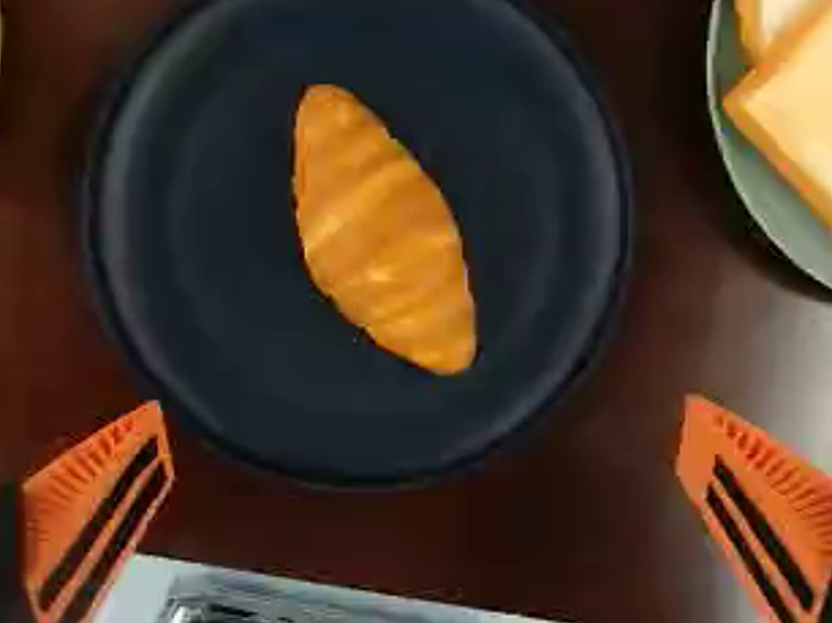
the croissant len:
142 mm.
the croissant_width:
67 mm.
